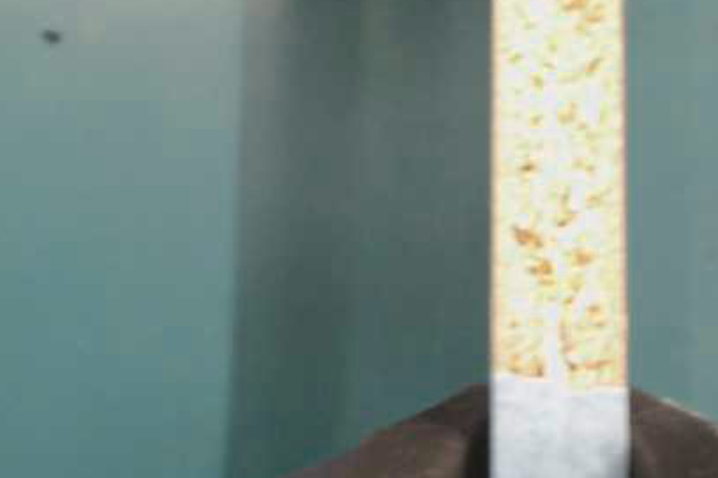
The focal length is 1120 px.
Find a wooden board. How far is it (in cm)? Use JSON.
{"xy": [560, 191], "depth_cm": 15.4}
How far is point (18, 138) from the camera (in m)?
0.188
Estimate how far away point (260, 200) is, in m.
0.188
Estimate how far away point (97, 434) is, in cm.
18.3
